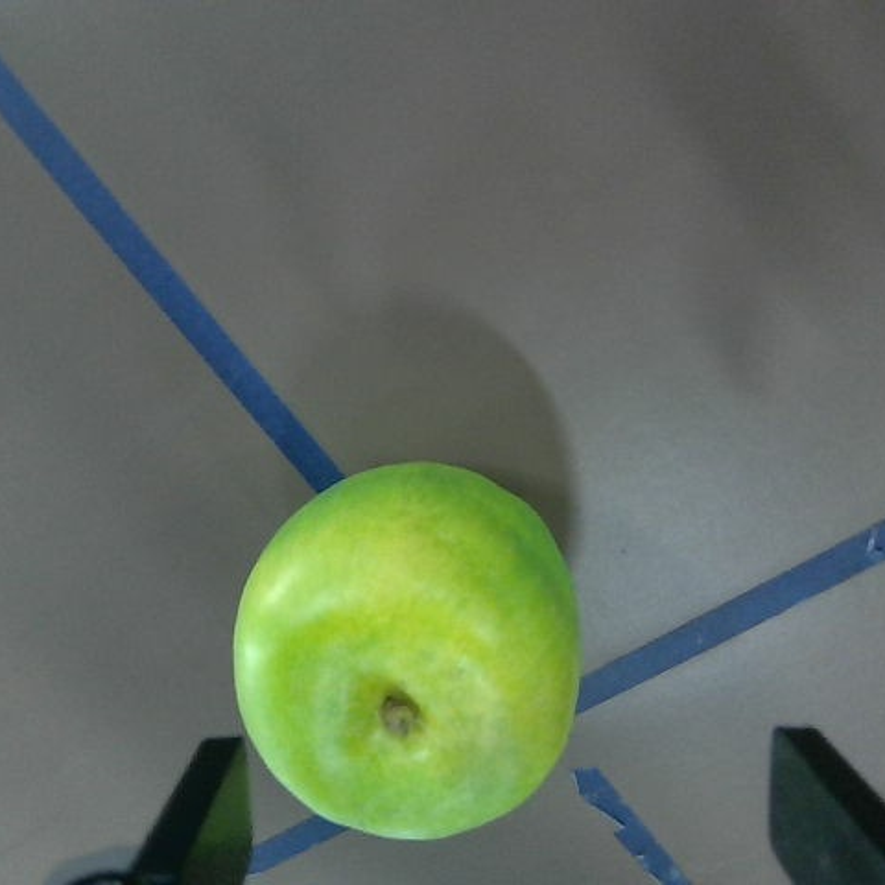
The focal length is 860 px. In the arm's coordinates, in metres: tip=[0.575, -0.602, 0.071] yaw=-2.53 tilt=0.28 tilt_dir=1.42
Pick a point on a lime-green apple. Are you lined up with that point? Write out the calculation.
Lime-green apple: pixel (406, 649)
Going straight down, the gripper lands at: (510, 717)
Offset right in the image: about -0.020 m
Offset up in the image: about 0.015 m
Image right, in the arm's axes = (cos(yaw), sin(yaw)) = (cos(-2.53), sin(-2.53)) = (-0.819, -0.574)
Image up, in the arm's axes = (-sin(yaw), cos(yaw)) = (0.574, -0.819)
Move = offset right * image right + offset up * image up = -0.020 * (-0.819, -0.574) + 0.015 * (0.574, -0.819) = (0.025, -0.001) m
Goal = tip + move = (0.575, -0.602) + (0.025, -0.001) = (0.600, -0.603) m
Distance to move = sqrt(0.025^2 + (-0.001)^2) = 0.025 m
Lined up (within 0.02 m)? 0.025 >= 0.02, so no
